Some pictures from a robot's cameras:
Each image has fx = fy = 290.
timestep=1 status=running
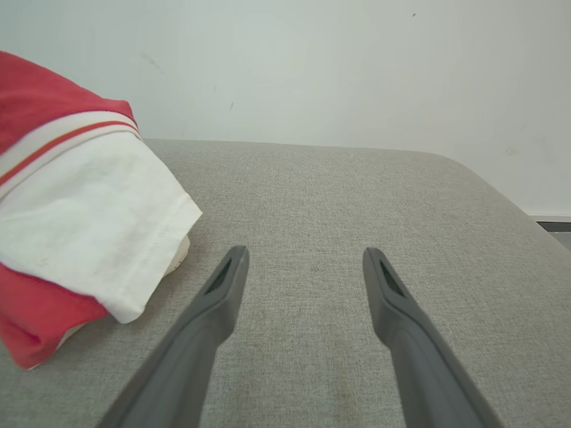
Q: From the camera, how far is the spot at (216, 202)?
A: 0.27 m
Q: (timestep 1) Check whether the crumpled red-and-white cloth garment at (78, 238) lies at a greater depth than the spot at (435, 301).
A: nope
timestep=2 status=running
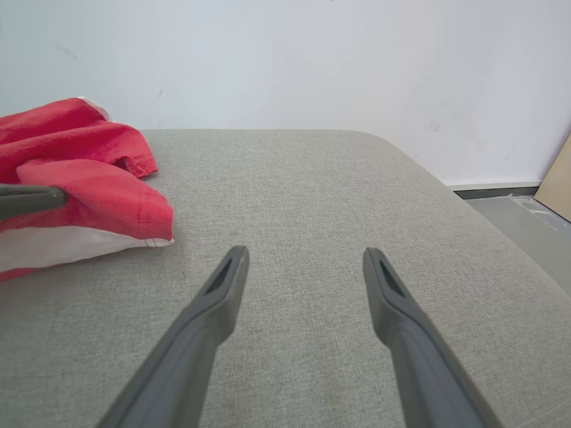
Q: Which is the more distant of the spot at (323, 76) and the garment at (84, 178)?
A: the spot at (323, 76)
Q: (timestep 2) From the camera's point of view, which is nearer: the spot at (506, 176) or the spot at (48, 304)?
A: the spot at (48, 304)
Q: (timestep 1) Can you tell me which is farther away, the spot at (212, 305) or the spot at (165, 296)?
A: the spot at (165, 296)
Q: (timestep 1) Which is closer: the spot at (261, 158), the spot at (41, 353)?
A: the spot at (41, 353)
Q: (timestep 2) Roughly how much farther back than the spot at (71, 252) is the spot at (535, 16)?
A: 0.45 m
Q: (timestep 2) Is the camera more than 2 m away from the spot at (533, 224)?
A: nope
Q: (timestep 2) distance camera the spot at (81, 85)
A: 0.61 m
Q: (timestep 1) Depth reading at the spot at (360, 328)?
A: 0.18 m
